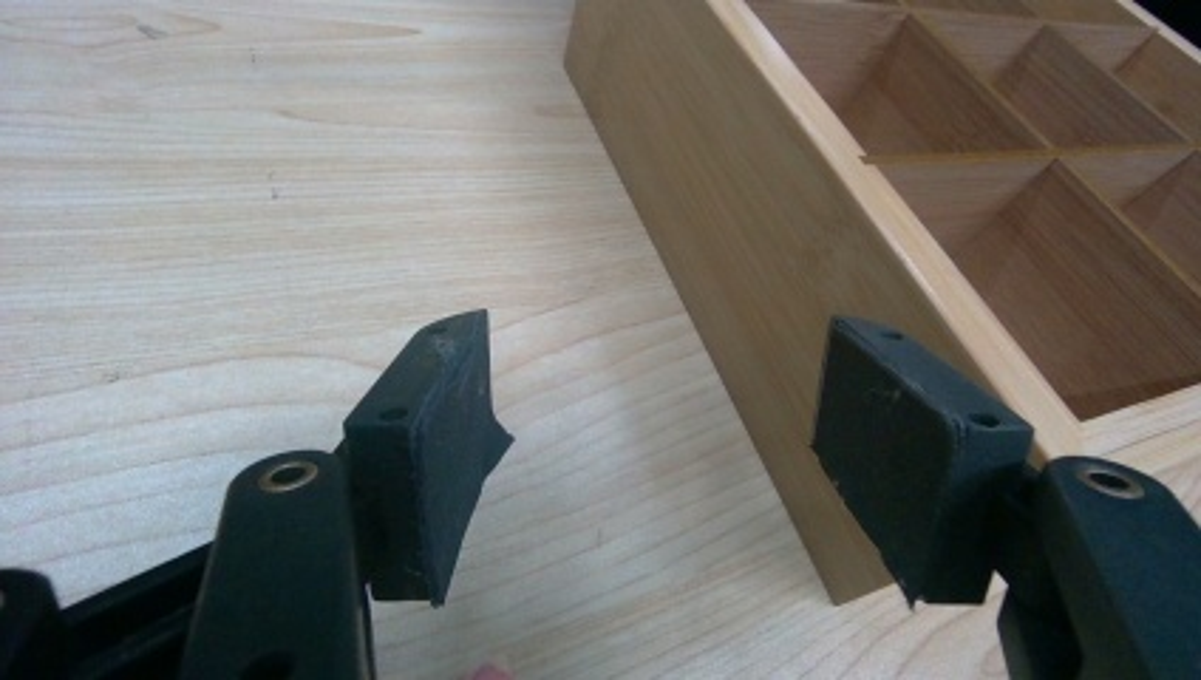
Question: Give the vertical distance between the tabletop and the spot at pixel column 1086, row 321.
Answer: Approx. 4.9 cm

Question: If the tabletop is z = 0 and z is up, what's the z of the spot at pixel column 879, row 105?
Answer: Approx. 4.5 cm

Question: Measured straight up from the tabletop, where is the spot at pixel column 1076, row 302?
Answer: Approx. 5.0 cm

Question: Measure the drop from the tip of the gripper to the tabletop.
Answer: Approx. 5.4 cm

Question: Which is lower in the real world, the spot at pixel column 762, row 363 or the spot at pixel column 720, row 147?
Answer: The spot at pixel column 762, row 363

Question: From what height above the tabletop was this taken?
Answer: Approx. 14.6 cm

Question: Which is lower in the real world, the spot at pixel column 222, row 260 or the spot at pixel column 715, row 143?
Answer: The spot at pixel column 222, row 260

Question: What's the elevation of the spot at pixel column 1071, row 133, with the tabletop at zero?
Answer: Approx. 5.1 cm

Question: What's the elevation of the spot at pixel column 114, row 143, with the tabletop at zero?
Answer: Approx. 0.0 cm

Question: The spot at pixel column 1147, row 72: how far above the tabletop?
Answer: Approx. 5.8 cm

